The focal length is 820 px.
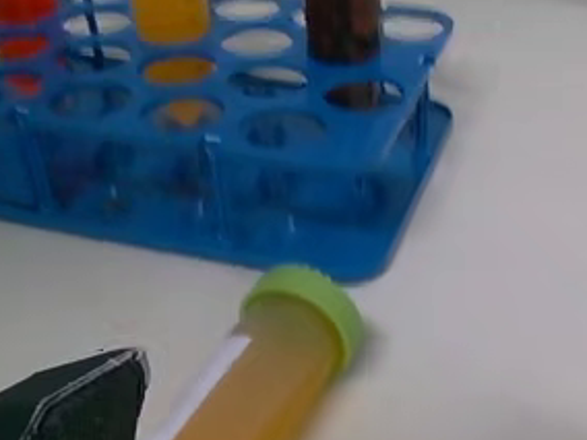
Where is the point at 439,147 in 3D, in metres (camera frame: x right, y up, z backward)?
(0.061, 0.030, -0.342)

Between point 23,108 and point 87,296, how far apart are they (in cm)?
7.2

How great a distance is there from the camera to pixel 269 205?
1.000 feet

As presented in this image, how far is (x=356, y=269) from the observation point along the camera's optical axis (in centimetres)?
27.3

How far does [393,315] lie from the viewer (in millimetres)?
258

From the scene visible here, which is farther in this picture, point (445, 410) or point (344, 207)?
point (344, 207)

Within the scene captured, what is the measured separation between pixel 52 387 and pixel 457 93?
33.0cm

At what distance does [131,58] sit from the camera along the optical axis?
12.94 inches

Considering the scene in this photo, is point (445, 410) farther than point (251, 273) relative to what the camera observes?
No

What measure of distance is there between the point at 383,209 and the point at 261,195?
0.148 ft

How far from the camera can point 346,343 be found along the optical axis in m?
0.229

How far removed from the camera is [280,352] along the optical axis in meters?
0.218

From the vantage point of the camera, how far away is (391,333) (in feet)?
0.823

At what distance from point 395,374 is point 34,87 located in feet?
0.594

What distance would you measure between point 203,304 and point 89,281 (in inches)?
1.69

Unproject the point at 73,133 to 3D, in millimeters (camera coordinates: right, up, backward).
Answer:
(-74, 28, -287)

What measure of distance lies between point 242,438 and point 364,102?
14.9cm

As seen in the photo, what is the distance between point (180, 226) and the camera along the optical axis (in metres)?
0.299

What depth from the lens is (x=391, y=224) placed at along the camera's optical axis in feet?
0.965

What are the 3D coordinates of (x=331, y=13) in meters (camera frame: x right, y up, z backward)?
(0.014, 0.073, -0.303)
